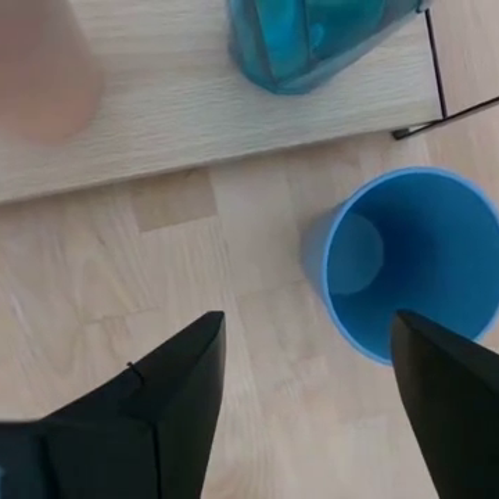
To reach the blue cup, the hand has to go right.
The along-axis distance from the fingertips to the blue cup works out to 5.6 inches.
